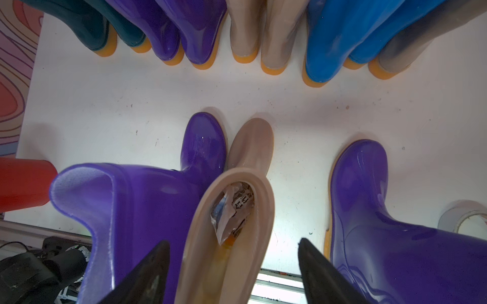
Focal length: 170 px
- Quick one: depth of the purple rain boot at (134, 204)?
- 11.7 cm
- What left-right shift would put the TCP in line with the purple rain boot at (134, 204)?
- Left: 7.0 cm
